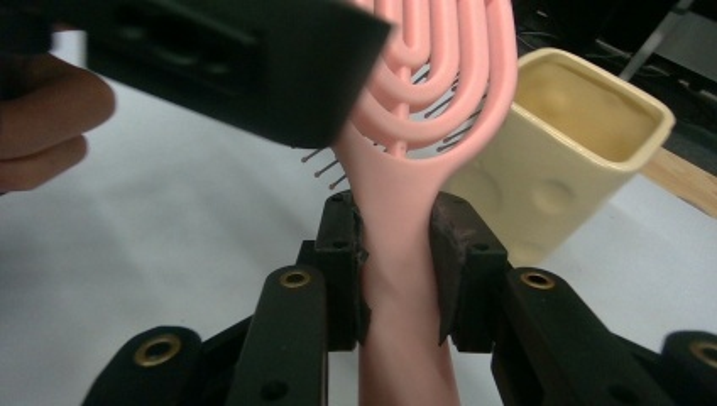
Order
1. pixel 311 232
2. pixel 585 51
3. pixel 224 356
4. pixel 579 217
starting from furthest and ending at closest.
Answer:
pixel 585 51, pixel 311 232, pixel 579 217, pixel 224 356

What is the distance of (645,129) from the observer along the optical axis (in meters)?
0.20

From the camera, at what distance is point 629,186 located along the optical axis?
321 mm

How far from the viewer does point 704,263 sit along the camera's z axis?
0.28m

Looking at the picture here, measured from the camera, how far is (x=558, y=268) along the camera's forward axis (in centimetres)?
25.9

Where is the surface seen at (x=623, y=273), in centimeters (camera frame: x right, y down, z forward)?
(19.2, 5.1, 26.4)

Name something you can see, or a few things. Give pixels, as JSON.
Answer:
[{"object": "brush", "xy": [428, 127]}]

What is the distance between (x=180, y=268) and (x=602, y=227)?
1.016ft

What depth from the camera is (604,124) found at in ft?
0.73

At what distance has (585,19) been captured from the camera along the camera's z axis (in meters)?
1.40

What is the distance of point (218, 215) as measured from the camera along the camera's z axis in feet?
0.83

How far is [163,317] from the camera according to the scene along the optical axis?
0.681ft

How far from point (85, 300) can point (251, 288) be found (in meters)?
0.09

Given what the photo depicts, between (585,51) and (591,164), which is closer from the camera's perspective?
(591,164)

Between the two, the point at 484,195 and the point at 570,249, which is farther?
the point at 570,249

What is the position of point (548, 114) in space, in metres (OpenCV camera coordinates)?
(0.128, -0.059, 0.246)

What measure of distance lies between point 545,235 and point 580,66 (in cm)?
10.5

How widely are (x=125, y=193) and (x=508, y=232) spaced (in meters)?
0.25
